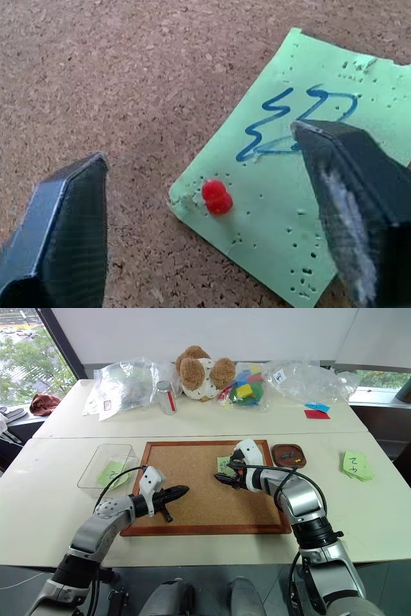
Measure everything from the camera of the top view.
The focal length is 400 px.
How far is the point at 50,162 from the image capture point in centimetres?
14.0

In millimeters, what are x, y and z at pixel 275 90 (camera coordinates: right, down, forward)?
(23, -21, 134)

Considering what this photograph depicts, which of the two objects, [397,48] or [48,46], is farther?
[48,46]

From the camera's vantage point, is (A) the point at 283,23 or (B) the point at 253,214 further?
(A) the point at 283,23

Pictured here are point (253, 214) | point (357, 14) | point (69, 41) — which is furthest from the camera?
point (69, 41)

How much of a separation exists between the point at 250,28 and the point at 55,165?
87 mm

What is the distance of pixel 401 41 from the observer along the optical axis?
135 mm

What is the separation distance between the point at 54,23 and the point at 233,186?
0.368ft

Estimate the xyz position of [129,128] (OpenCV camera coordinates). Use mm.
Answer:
(-27, -9, 140)

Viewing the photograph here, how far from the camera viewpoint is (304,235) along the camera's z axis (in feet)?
0.374

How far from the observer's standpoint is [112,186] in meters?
0.131

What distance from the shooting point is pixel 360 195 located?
71 millimetres

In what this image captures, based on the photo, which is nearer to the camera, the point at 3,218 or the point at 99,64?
the point at 3,218

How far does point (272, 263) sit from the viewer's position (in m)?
0.112

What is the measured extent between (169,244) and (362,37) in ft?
0.308

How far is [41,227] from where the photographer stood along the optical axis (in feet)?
0.222

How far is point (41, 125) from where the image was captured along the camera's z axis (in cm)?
14.8

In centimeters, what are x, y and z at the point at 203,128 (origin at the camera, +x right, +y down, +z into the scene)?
(-0.1, -0.9, 13.5)

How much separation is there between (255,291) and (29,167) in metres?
0.089

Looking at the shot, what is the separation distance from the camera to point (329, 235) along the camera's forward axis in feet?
0.306

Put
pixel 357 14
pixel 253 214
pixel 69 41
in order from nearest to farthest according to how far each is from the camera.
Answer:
pixel 253 214 → pixel 357 14 → pixel 69 41

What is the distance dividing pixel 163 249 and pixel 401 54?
0.321 ft
